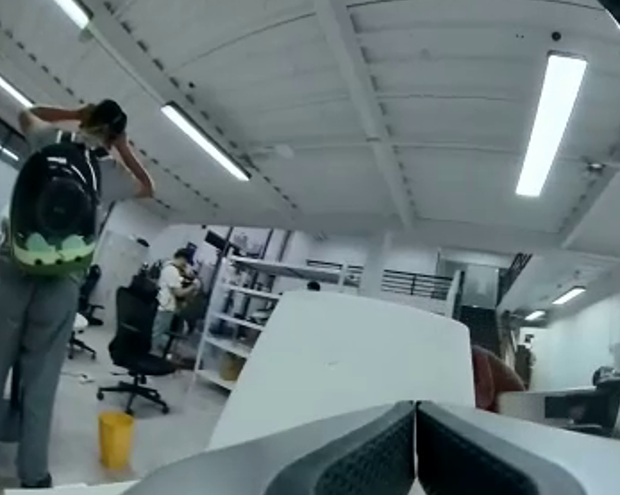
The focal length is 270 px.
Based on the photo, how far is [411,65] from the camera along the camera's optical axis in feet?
5.21

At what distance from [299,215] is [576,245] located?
4.07 meters

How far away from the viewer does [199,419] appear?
244.5 cm

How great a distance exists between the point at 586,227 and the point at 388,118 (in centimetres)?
250.3

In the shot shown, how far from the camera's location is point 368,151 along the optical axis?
8.597 ft

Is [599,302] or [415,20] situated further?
[599,302]

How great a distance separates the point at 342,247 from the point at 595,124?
433.5 centimetres

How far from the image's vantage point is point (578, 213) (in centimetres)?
183.4

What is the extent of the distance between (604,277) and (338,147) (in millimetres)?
4287

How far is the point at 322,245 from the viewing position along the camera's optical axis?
5.34m

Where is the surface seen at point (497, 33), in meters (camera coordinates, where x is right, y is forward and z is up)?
(0.951, 1.090, 1.311)

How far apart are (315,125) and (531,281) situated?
13.109ft

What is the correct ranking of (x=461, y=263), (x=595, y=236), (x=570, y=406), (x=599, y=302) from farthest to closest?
(x=461, y=263), (x=599, y=302), (x=595, y=236), (x=570, y=406)

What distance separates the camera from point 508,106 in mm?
1461

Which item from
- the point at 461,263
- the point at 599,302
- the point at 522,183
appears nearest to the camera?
the point at 522,183

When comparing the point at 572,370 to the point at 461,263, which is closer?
the point at 572,370

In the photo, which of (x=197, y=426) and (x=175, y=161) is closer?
(x=197, y=426)

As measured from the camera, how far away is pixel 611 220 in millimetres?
1631

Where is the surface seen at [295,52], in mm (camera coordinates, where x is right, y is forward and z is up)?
(-196, 1883, 1447)

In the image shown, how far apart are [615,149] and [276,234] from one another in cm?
574.2

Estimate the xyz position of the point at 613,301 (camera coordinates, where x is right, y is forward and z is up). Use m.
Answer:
(4.077, 2.089, -0.695)

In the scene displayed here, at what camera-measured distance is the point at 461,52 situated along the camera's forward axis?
132.7 cm

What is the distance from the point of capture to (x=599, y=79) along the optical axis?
881mm
